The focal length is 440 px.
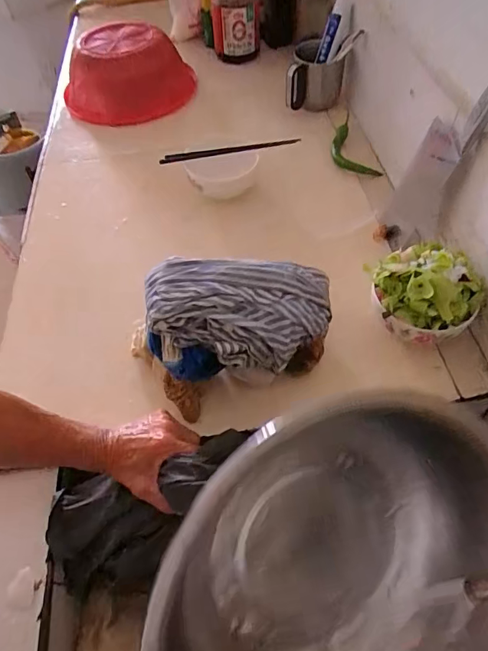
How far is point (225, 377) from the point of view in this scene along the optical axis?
589 mm

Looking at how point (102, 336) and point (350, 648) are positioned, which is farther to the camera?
point (102, 336)

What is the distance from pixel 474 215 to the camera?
0.569m

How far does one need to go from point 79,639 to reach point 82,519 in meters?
0.113

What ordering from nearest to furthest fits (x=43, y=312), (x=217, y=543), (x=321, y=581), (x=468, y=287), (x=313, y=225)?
(x=217, y=543), (x=321, y=581), (x=468, y=287), (x=313, y=225), (x=43, y=312)

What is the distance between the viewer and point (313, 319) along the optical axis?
20.06 inches

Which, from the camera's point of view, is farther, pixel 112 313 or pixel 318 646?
pixel 112 313

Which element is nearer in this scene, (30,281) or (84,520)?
(84,520)

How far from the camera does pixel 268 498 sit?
1.395 ft

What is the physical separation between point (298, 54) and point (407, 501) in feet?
2.773

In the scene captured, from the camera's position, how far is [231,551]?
413 millimetres

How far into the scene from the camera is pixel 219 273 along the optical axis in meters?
0.471

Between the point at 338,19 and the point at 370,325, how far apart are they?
63.0cm

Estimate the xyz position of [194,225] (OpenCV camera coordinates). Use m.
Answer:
(-0.090, -0.182, 0.787)

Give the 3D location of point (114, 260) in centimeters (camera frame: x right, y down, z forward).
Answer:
(-25.0, -12.6, 83.5)

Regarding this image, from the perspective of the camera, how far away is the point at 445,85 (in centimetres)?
71.1

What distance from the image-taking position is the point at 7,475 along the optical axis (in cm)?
54.3

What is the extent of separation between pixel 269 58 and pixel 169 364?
965mm

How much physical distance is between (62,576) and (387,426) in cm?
37.7

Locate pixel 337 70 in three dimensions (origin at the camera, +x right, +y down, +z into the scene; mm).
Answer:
(186, -511, 862)

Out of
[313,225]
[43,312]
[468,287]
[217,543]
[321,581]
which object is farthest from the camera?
[43,312]

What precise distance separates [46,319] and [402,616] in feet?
2.647

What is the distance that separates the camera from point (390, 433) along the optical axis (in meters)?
0.444
